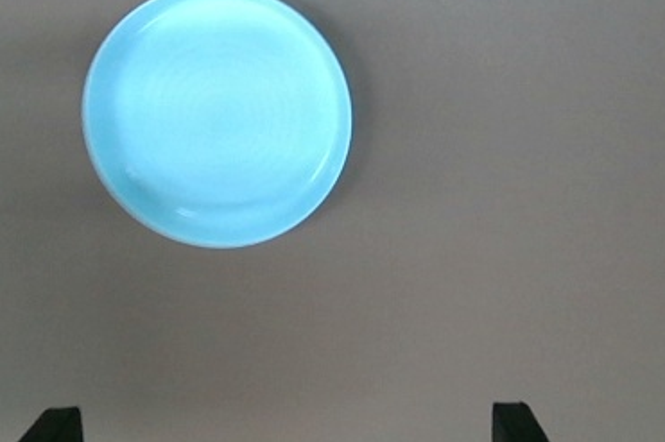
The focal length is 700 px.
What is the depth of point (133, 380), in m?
0.55
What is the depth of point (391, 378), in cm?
55.1
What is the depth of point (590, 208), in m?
0.51
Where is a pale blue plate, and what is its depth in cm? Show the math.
Pixel: (215, 95)
Edge pixels: (83, 116), (350, 116)
Span in pixels = 350 − 83 = 267 px
Real span ≈ 18.6 cm
Distance from the camera = focal length × real span ÷ span in pixels = 700 × 18.6 ÷ 267 = 48.8 cm
